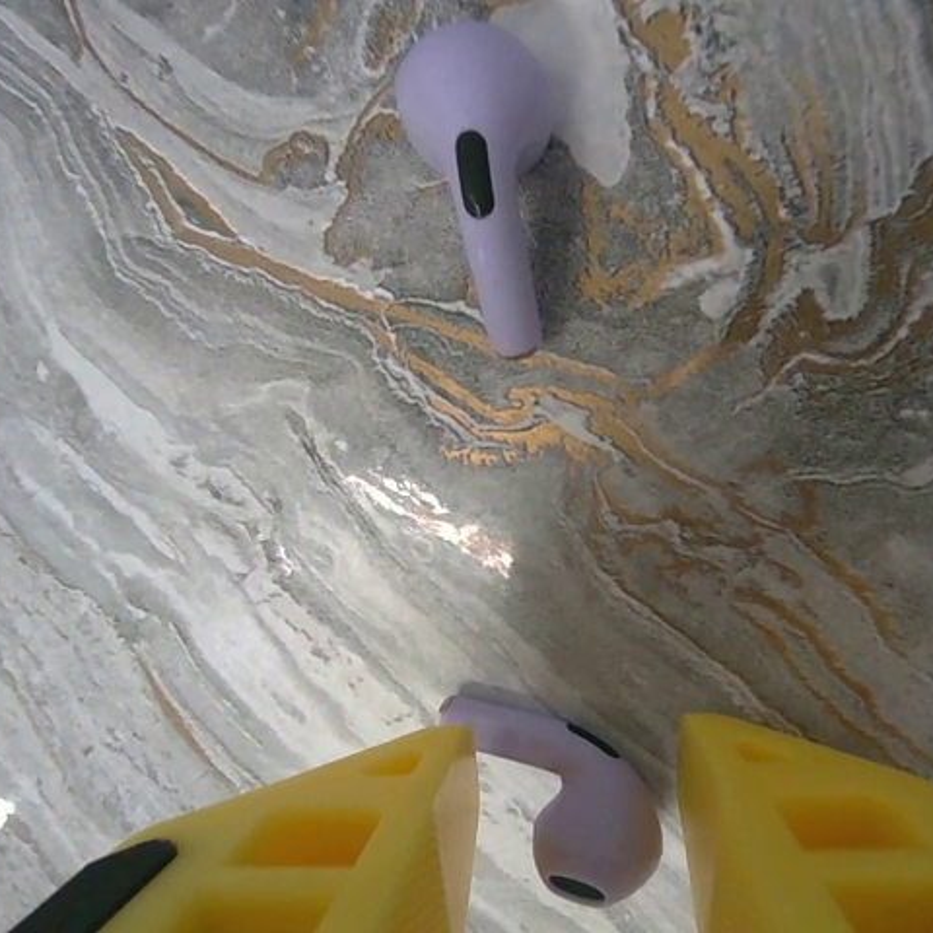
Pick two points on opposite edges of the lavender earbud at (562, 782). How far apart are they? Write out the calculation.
True size ≈ 2.8 cm
Endpoints: (506, 693), (633, 893)
Size in the image = √((633 - 506)² + (893 - 693)²) = 237 px
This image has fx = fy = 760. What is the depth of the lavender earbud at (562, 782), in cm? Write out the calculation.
Depth = focal length · true size / size in the image = 760 · 2.8 / 237 = 9.0 cm
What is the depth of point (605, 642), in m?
0.094
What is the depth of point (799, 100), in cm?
7.3
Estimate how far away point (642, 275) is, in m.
0.082
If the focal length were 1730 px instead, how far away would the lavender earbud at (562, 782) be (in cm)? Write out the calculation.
Depth = focal length · true size / size in the image = 1730 · 2.8 / 237 = 20.4 cm
